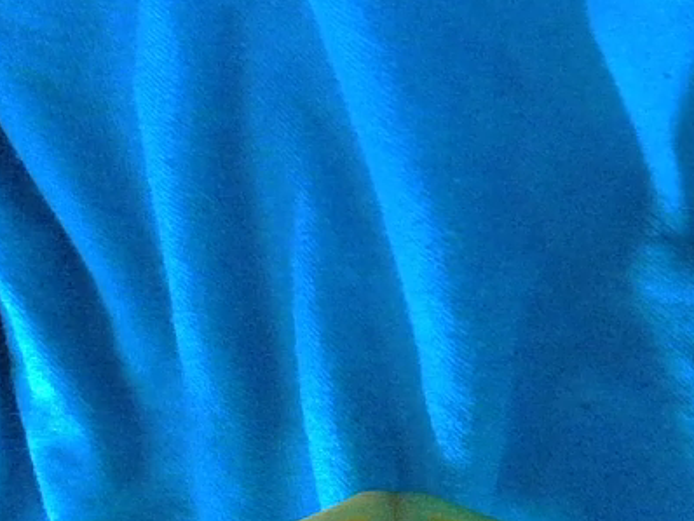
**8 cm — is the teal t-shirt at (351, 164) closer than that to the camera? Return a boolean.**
False

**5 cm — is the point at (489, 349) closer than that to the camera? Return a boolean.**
False

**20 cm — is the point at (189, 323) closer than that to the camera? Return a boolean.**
True

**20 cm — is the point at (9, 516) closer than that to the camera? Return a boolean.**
True

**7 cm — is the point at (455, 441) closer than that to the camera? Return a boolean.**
False

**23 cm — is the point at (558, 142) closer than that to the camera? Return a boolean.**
True

